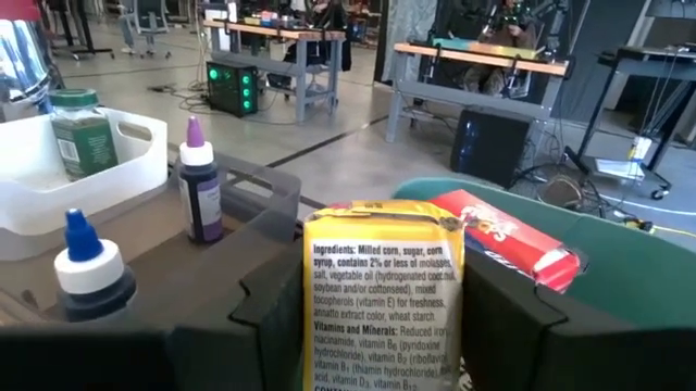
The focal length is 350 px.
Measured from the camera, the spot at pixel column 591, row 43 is three hundred centimetres away.
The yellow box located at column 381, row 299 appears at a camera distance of eight centimetres.
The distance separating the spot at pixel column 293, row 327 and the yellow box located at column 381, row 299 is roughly two centimetres.
